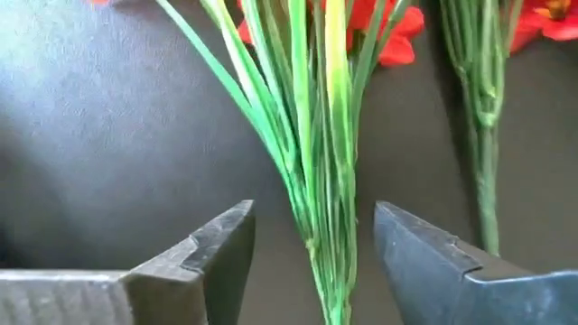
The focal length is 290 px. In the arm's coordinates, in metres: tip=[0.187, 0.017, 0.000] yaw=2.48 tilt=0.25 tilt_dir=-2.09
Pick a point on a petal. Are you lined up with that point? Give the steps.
Petal: pixel (396, 54)
Spot straight below the gripper: (318, 216)
Error right in the picture ~ 0.027 m
Error up in the picture ~ 0.058 m
Picture right, in the arm's axes = (cos(yaw), sin(yaw)) = (cos(2.48), sin(2.48)) = (-0.789, 0.614)
Picture up, in the arm's axes = (-sin(yaw), cos(yaw)) = (-0.614, -0.789)
Move = error right * picture right + error up * picture up = 0.027 * (-0.789, 0.614) + 0.058 * (-0.614, -0.789) = (-0.057, -0.029) m
Target = tip + move = (0.187, 0.017) + (-0.057, -0.029) = (0.130, -0.012) m
Length of the move = sqrt((-0.057)**2 + (-0.029)**2) = 0.064 m
Lined up (within 0.02 m)? 0.064 >= 0.02, so no
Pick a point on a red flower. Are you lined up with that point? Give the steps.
Red flower: pixel (548, 16)
Spot straight below the gripper: (318, 216)
Error right in the picture ~ 0.084 m
Error up in the picture ~ 0.072 m
Picture right, in the arm's axes = (cos(yaw), sin(yaw)) = (cos(2.48), sin(2.48)) = (-0.789, 0.614)
Picture up, in the arm's axes = (-sin(yaw), cos(yaw)) = (-0.614, -0.789)
Move = error right * picture right + error up * picture up = 0.084 * (-0.789, 0.614) + 0.072 * (-0.614, -0.789) = (-0.110, -0.005) m
Target = tip + move = (0.187, 0.017) + (-0.110, -0.005) = (0.077, 0.012) m
Length of the move = sqrt((-0.110)**2 + (-0.005)**2) = 0.110 m
Lined up (within 0.02 m)? 0.110 >= 0.02, so no
